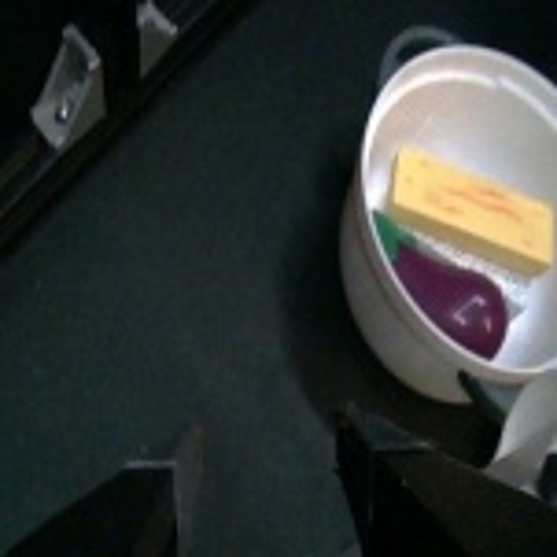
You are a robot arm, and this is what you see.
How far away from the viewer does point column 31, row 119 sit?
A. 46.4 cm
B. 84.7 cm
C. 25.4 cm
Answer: C
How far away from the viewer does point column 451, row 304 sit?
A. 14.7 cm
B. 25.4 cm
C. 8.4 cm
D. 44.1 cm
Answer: B
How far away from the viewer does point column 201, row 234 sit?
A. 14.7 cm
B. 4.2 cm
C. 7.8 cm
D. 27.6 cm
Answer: D
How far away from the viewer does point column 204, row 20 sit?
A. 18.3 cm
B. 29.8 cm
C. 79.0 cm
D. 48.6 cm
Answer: B
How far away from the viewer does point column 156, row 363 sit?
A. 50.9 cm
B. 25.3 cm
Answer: B
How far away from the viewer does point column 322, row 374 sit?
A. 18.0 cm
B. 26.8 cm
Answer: B
